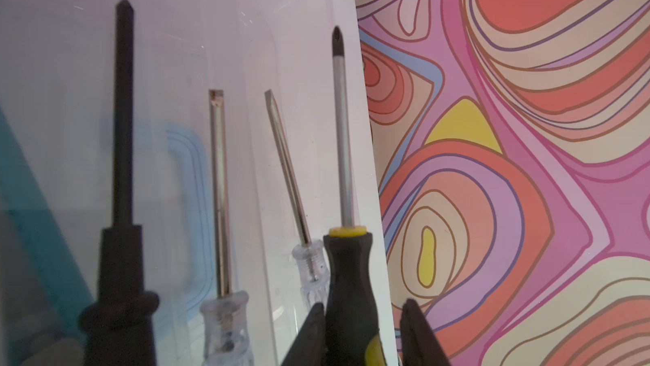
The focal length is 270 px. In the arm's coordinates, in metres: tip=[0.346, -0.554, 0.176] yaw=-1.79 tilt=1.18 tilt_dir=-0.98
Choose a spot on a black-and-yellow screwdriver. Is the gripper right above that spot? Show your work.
Black-and-yellow screwdriver: pixel (355, 364)
Where the gripper would land: (144, 289)
Offset right in the image ≈ -0.012 m, after correcting for the viewing angle (in raw pixels, the point is right of the landing spot)
Offset up in the image ≈ -0.008 m
Image right, in the arm's axes = (cos(yaw), sin(yaw)) = (cos(-1.79), sin(-1.79)) = (-0.217, -0.976)
Image up, in the arm's axes = (-sin(yaw), cos(yaw)) = (0.976, -0.217)
Move = offset right * image right + offset up * image up = -0.012 * (-0.217, -0.976) + (-0.008) * (0.976, -0.217) = (-0.005, 0.013) m
New position = tip + move = (0.346, -0.554) + (-0.005, 0.013) = (0.341, -0.541) m
Length of the move = sqrt((-0.005)^2 + 0.013^2) = 0.014 m
Lined up (within 0.02 m)? 0.014 < 0.02, so yes
